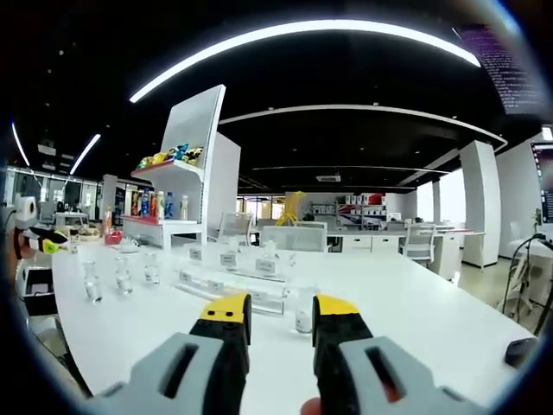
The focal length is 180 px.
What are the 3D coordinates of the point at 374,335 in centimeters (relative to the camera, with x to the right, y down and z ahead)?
(16.9, 23.8, 25.0)

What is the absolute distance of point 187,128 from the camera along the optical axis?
1331mm

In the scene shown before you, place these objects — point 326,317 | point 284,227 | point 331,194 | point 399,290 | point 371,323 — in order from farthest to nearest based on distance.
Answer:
point 331,194 → point 284,227 → point 399,290 → point 371,323 → point 326,317

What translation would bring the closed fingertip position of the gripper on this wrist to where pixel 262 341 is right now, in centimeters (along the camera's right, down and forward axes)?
(-5.0, 17.5, 12.7)

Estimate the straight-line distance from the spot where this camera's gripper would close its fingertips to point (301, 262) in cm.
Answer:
79.2

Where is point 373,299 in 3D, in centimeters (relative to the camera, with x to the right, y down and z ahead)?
(24.2, 24.7, 40.8)

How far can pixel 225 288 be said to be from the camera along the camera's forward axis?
398mm

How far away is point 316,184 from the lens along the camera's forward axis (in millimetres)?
5644

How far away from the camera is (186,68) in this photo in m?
1.372

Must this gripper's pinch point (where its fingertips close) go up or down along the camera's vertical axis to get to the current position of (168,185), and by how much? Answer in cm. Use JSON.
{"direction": "up", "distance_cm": 24.4}

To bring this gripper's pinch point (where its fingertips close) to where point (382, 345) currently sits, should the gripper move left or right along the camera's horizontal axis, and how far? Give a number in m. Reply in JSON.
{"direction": "right", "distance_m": 0.026}

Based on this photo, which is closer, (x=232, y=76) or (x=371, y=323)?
(x=371, y=323)

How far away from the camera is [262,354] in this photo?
216 mm

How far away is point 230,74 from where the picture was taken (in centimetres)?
205.1

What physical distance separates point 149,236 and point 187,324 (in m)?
0.934

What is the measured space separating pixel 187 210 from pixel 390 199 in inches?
236.87

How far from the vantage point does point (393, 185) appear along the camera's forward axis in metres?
5.311

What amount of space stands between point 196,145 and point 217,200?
2084 mm

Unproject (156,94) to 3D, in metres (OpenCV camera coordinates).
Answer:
(-2.204, -1.965, 2.107)

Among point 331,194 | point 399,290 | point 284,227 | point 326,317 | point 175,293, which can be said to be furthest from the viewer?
point 331,194

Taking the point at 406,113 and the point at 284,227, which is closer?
the point at 284,227

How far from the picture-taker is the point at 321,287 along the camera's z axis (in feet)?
1.744

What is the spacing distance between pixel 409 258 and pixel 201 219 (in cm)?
254.9

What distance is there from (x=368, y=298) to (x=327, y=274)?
26.4 cm

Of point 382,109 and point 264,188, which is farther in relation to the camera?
point 264,188

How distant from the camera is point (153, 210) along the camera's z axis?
3.611 ft

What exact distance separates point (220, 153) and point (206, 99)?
2099mm
